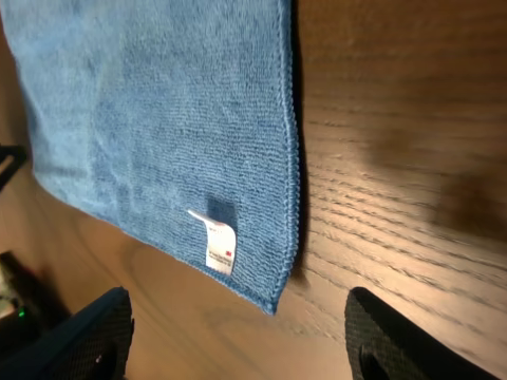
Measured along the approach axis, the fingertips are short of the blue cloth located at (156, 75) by 109 millimetres.
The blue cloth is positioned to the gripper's left.
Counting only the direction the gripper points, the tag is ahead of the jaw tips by 73 millimetres.
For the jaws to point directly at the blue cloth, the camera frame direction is up.
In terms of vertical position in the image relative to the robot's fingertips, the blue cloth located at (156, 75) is further up.
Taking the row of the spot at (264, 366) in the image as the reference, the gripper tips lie above it.
